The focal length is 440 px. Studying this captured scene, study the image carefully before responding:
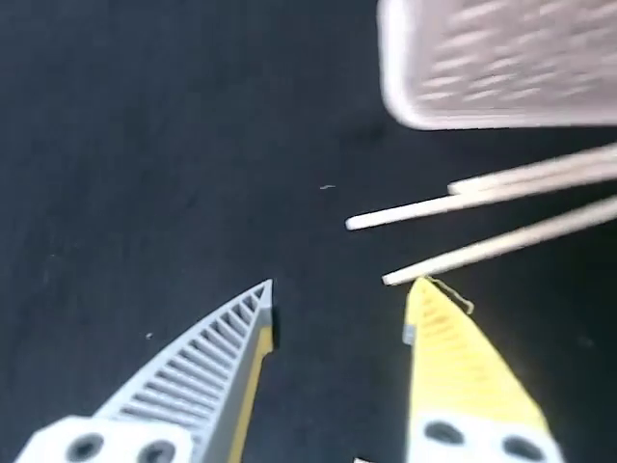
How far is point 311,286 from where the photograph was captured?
19.8 cm

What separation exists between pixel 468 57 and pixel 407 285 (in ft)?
0.32

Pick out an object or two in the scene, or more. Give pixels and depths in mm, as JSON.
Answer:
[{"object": "loose chopsticks", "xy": [462, 198], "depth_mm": 194}, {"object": "basket", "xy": [500, 68], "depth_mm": 141}]

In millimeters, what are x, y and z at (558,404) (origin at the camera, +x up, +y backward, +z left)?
(-75, -185, -110)

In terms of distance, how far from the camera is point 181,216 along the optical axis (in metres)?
0.21

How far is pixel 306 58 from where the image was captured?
206 millimetres

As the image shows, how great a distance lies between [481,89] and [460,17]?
4.7cm

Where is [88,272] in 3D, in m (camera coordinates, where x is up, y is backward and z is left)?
(-0.022, -0.209, 0.100)

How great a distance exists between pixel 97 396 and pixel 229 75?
162mm

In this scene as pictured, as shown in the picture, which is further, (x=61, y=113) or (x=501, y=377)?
(x=61, y=113)

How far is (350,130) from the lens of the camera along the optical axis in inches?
7.93

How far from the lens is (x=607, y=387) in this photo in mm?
184

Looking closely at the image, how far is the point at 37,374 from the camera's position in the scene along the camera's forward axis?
0.681 ft

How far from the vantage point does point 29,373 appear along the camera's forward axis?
0.682 feet

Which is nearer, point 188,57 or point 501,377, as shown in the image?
point 501,377

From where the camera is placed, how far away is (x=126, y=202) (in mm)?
210

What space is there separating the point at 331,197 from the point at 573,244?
0.346 ft
